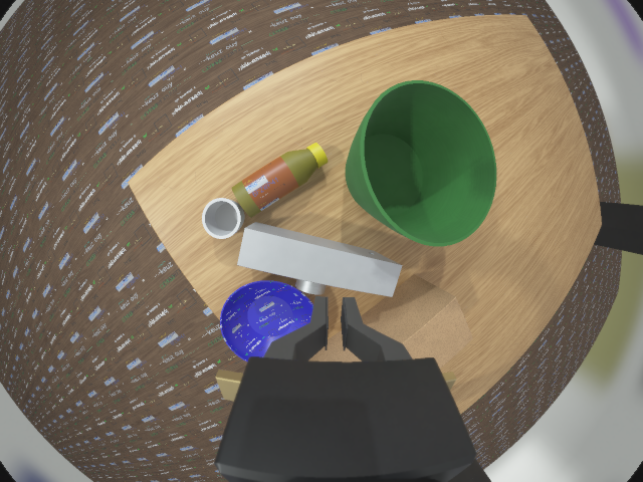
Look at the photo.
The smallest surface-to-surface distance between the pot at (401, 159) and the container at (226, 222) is 13.0cm.
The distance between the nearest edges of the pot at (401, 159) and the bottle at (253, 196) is 2.3cm.
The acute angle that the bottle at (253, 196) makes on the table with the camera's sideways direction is 32°.
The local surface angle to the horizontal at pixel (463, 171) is 81°.
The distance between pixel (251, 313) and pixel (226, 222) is 13.1cm.
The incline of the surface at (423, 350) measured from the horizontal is 0°.
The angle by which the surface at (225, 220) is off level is 0°.
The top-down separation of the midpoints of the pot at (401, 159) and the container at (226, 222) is 22.4cm.
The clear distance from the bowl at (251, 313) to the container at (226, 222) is 6.1cm.
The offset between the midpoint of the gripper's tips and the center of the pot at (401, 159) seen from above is 16.0cm.
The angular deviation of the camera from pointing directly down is 12°.
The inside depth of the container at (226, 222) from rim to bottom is 3.8cm.
